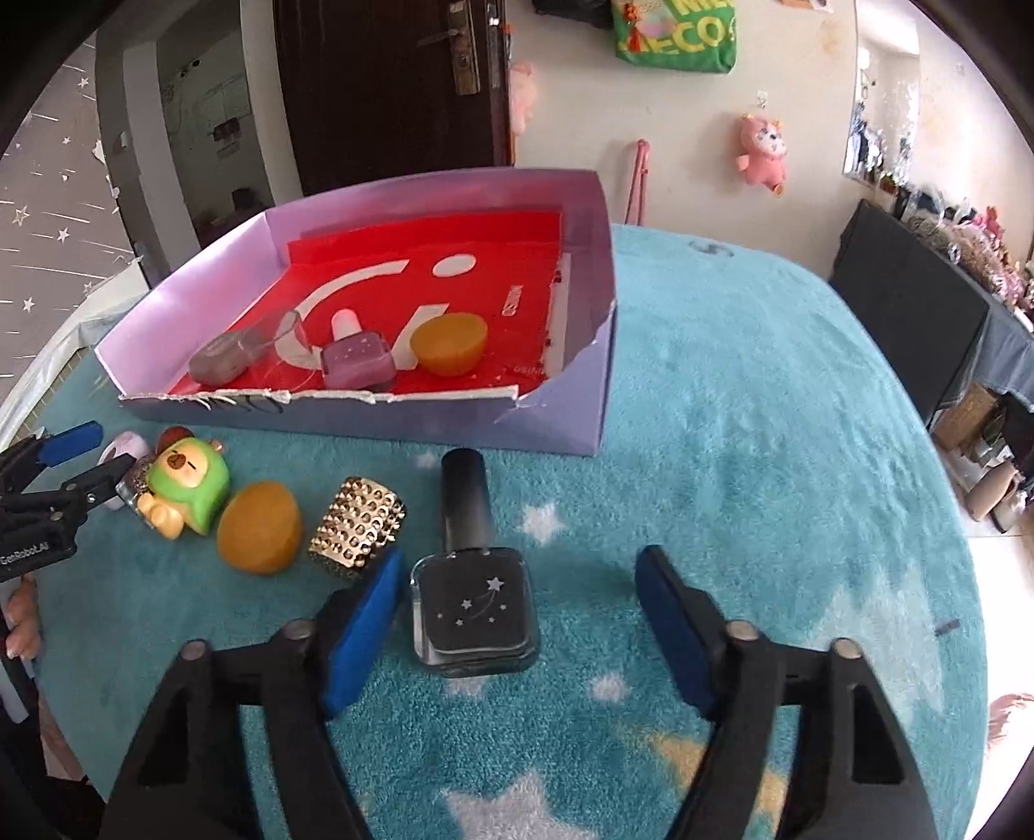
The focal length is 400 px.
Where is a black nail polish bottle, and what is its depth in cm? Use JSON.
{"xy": [477, 608], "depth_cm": 9.7}
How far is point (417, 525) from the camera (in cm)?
13.5
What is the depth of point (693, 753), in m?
0.079
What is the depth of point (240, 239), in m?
0.251
